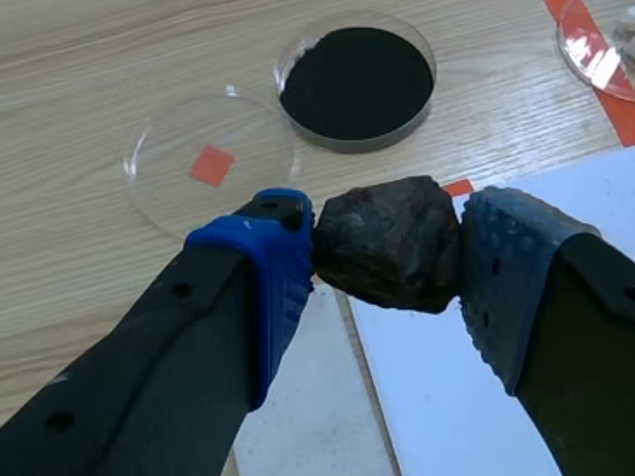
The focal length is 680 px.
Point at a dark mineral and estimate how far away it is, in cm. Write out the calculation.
Pixel: (386, 241)
Edges: (314, 244), (461, 244)
Span in the image = 461 - 314 = 147 px
Physical span ≈ 3.2 cm
Distance = focal length * physical span / span in the image = 680 * 3.2 / 147 = 14.8 cm
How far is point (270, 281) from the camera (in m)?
0.123
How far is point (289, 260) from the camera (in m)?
0.134
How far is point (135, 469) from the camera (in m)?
0.080
